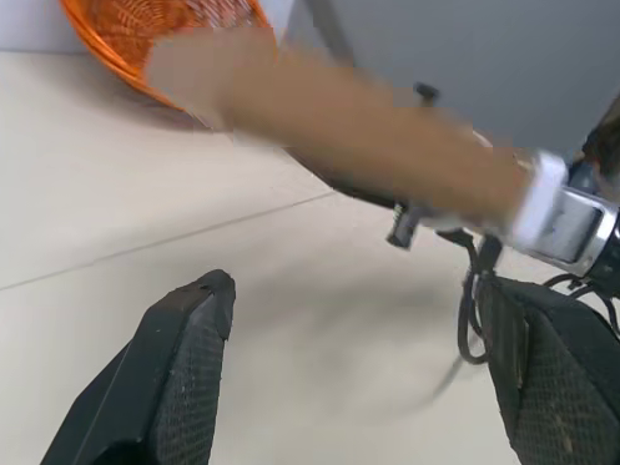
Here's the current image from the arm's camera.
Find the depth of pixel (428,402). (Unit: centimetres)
Roughly 34.0cm.

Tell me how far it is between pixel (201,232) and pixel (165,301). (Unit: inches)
Around 13.4in.

